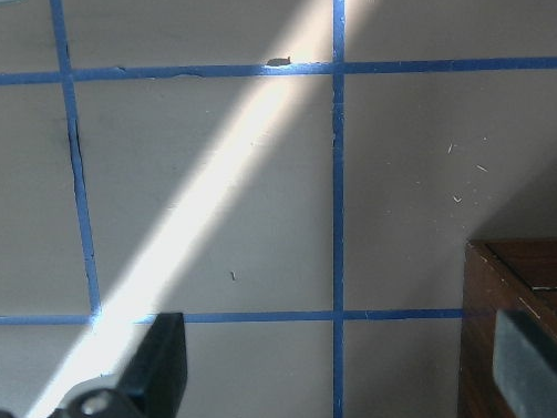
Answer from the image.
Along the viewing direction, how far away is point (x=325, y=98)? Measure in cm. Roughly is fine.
45 cm
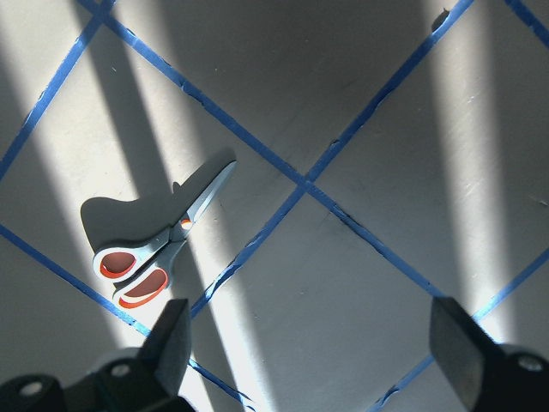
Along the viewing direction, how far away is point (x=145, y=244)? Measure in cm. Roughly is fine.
40 cm
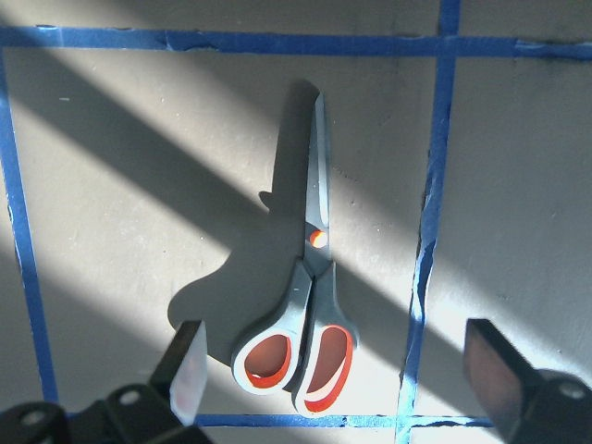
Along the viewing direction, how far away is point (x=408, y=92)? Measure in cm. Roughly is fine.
23 cm
